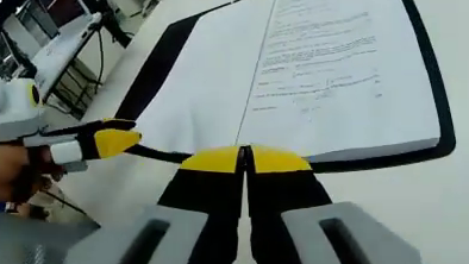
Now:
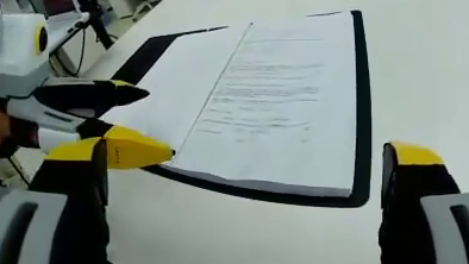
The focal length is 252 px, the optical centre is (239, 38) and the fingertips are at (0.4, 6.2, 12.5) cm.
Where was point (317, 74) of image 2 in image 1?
[368, 23]
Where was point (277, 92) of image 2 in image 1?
[330, 49]
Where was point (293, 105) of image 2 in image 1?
[352, 60]
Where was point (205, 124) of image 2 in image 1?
[259, 100]
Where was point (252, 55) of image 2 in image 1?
[291, 17]
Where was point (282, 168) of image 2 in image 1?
[362, 130]
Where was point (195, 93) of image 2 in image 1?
[239, 70]
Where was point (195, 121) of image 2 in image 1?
[248, 100]
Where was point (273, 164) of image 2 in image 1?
[350, 128]
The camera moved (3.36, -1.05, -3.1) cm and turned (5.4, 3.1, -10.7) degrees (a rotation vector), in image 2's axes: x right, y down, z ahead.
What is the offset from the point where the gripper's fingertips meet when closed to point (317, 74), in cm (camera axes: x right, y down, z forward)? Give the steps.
Same point in image 1: (368, 23)
Lens distortion: too large to triangulate
Depth by eye ≈ 29.1 cm
Right of the camera ≈ 9.4 cm
Down from the camera ≈ 4.3 cm
Offset = (right, down, depth) - fingertips = (9.4, 4.3, 29.1) - (0.4, 6.2, 12.5) = (9.0, -1.9, 16.6) cm
If I closed now, would that point be between the fingertips? no
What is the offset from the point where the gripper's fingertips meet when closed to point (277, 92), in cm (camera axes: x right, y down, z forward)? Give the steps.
Same point in image 1: (330, 49)
Lens distortion: too large to triangulate
Depth by eye ≈ 29.1 cm
Right of the camera ≈ 4.6 cm
Down from the camera ≈ 6.4 cm
Offset = (right, down, depth) - fingertips = (4.6, 6.4, 29.1) - (0.4, 6.2, 12.5) = (4.2, 0.2, 16.6) cm
If I closed now, would that point be between the fingertips? no
